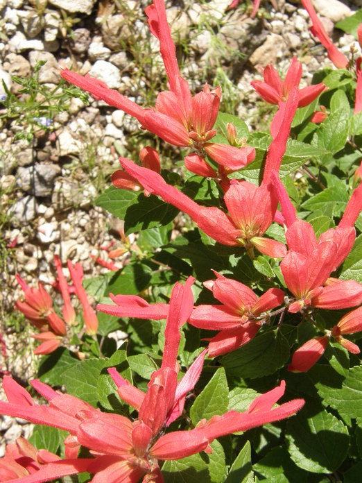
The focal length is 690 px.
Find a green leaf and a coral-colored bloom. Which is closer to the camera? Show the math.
Green leaf: at (287, 161), depth: about 26.3 cm
Coral-colored bloom: at (216, 221), depth: about 23.7 cm
Comparison: 23.7 < 26.3
Closer: coral-colored bloom
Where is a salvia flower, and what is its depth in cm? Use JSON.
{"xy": [234, 314], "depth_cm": 24.0}
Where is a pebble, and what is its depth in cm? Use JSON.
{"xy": [106, 73], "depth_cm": 49.8}
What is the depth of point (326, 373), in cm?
28.3
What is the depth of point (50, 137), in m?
0.482
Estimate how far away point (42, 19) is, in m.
0.473
